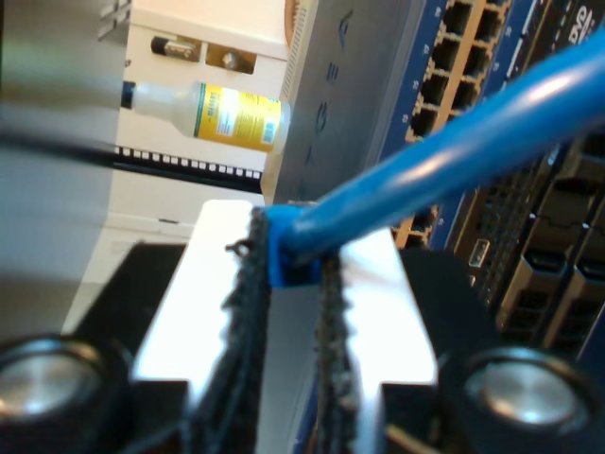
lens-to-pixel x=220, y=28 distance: 2.479 metres
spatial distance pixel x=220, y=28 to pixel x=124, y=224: 1.010 metres
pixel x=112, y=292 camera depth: 0.080 metres
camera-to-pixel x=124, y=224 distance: 2.743 metres
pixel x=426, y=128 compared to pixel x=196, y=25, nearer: pixel x=426, y=128
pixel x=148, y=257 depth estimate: 0.090 metres
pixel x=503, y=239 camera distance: 0.261 metres
